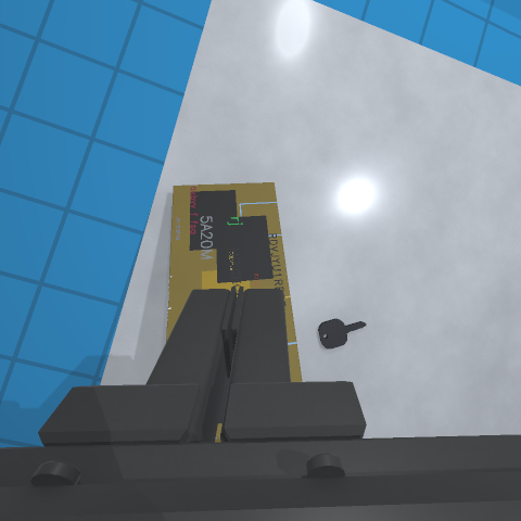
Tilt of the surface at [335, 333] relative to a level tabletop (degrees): 0
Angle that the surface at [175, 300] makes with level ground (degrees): 22
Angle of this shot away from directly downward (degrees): 4
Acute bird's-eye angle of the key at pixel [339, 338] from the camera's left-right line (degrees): 13
